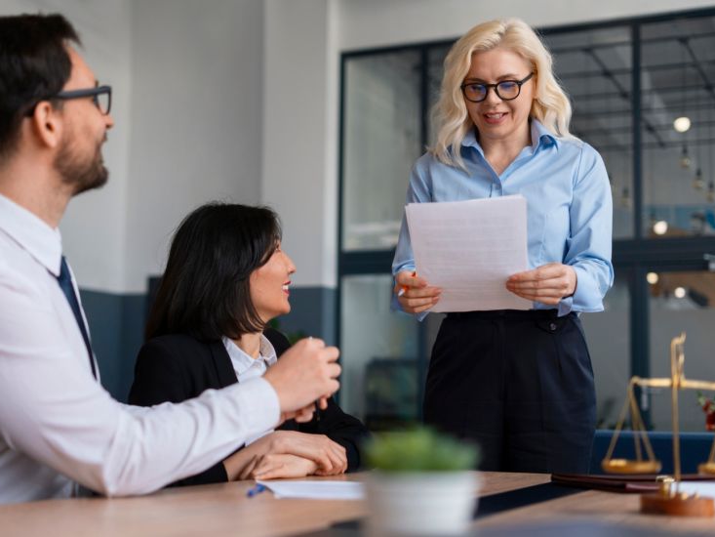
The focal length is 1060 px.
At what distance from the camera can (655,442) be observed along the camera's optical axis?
177 inches

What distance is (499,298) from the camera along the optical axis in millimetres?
2501

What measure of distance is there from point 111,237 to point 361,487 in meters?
8.22

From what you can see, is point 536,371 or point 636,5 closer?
point 536,371

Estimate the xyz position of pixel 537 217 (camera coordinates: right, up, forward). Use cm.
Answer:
(45, 13, 265)

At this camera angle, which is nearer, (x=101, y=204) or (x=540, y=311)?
(x=540, y=311)

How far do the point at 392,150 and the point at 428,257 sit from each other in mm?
6538

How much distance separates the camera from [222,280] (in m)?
2.47

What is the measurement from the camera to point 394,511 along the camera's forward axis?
983 millimetres

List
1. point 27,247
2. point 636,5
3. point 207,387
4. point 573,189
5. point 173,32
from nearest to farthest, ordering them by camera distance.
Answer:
point 27,247, point 207,387, point 573,189, point 636,5, point 173,32

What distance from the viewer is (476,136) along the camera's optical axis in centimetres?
281

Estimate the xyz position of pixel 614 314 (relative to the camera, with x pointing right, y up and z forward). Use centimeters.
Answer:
(199, -36, 825)

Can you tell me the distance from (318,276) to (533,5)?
9.09 ft

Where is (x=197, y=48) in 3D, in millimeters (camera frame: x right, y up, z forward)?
(-1455, 2001, 9614)

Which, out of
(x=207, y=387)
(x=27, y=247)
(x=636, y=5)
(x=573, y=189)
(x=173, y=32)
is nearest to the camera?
(x=27, y=247)

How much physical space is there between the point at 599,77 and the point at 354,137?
80.9 inches

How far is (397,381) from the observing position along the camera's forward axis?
8.82 m

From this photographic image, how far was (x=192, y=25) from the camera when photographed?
9652 millimetres

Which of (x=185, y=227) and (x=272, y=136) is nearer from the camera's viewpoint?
(x=185, y=227)

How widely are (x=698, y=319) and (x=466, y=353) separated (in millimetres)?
5953

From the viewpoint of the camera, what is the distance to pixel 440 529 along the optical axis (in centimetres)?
100

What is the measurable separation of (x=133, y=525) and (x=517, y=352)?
138 centimetres

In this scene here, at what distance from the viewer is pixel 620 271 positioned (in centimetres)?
827
